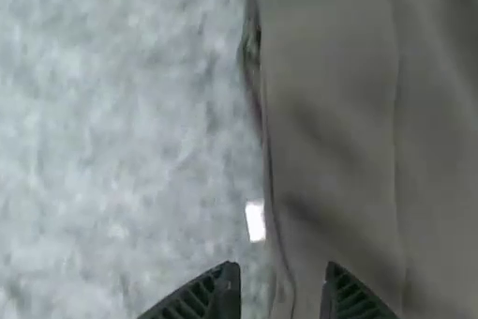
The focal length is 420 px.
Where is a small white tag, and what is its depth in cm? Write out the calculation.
Position in the image: (254, 221)
Endpoints: (253, 200), (256, 242)
Size in pixels = √((256 - 253)² + (242 - 200)²) = 42 px
Real size ≈ 1.8 cm
Distance from the camera = focal length · real size / size in pixels = 420 · 1.8 / 42 = 18.0 cm
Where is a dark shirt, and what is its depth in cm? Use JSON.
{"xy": [412, 167], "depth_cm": 16.9}
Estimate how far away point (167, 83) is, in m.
0.166
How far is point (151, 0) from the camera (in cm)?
16.0
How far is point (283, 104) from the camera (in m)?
0.162
